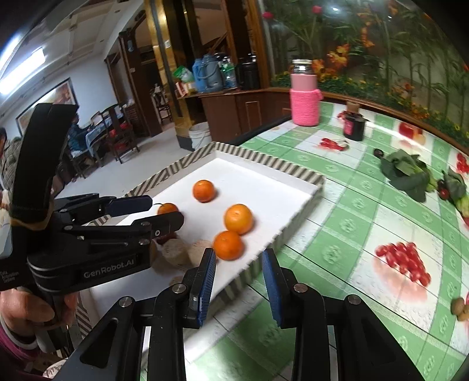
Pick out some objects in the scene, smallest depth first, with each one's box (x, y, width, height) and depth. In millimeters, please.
- orange fruit: [212, 231, 32, 30], 172 mm
- beige root vegetable piece: [188, 240, 24, 27], 174 mm
- beige root vegetable piece: [162, 239, 27, 27], 181 mm
- orange fruit: [224, 204, 30, 31], 191 mm
- orange fruit: [193, 180, 23, 23], 247 mm
- black thermos: [344, 114, 23, 27], 328 mm
- pink bottle: [290, 59, 33, 68], 368 mm
- black thermos: [235, 54, 25, 36], 1098 mm
- blue plastic jug: [199, 54, 24, 38], 1196 mm
- blue plastic jug: [192, 58, 15, 35], 1217 mm
- white bucket: [188, 122, 24, 28], 1752 mm
- wooden chair: [101, 104, 39, 60], 2561 mm
- wooden chair: [152, 91, 21, 33], 3536 mm

